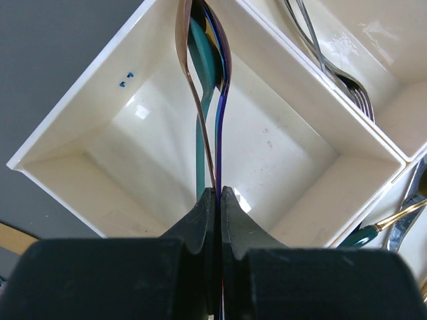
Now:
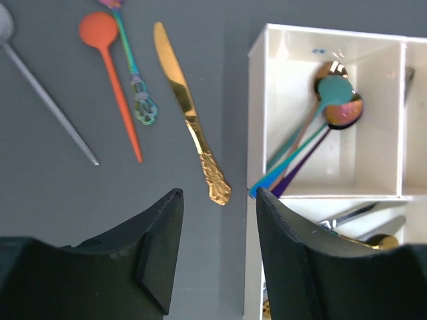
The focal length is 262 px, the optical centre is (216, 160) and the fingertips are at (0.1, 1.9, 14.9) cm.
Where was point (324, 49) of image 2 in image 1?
[128, 71]
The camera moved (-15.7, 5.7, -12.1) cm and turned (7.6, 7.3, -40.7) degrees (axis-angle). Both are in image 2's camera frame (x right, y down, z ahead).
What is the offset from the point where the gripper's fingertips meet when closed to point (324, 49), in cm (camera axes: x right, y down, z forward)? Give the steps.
Same point in image 1: (128, 71)
Lens distortion: small
Corrected for the turn = (128, 71) rotated by (-7.6, -7.3, 40.7) degrees = (165, 57)
Disparity in x = 165 - 324 = -159 px
Pixels from centre = 165 - 216 = -51 px
Depth = (focal length * move right - pixels from centre * move ahead) / disparity = (262 * (-15.7) - (-51) * (-12.1)) / (-159) = (-4113.4 - 617.1) / (-159) = -4730.5 / (-159) = 29.8 cm
Right of the camera: about 12.4 cm
Down from the camera: about -12.8 cm
Offset = (right, down, depth) - fingertips = (12.4, -12.8, 29.8) - (0.1, 1.9, 14.9) = (12.3, -14.7, 14.9) cm
Between the fingers? no
